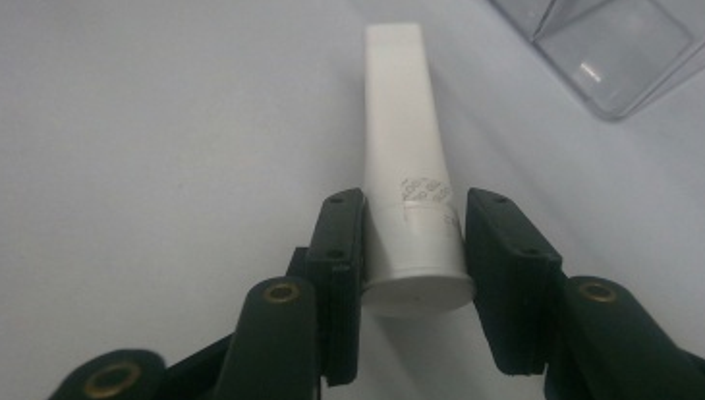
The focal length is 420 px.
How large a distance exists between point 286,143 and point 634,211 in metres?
0.12

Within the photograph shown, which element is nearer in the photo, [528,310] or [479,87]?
[528,310]

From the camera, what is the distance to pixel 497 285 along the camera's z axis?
74 millimetres

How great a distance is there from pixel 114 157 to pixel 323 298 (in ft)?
0.34

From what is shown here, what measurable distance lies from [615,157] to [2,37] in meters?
0.22

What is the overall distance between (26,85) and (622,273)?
0.21 metres

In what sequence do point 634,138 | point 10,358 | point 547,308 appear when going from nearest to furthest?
point 547,308 < point 10,358 < point 634,138

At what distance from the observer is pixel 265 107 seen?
14.6cm

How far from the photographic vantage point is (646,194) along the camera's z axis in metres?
0.13

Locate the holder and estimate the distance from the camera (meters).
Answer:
(628, 31), 0.158 meters

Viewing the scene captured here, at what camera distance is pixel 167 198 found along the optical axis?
0.440 ft

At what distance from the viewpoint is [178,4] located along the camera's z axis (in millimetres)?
163

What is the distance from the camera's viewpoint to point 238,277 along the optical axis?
0.12 m

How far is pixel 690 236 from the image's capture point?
129mm

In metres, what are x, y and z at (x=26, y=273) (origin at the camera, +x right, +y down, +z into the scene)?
(-0.095, 0.021, 0.126)

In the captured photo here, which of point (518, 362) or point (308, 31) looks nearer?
point (518, 362)

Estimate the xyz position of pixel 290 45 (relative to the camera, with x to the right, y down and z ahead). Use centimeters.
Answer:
(-2.3, -5.7, 15.6)

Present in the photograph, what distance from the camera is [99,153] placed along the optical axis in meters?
0.14

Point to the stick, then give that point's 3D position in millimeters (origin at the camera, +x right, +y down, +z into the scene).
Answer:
[400,111], at (11, -21, 98)
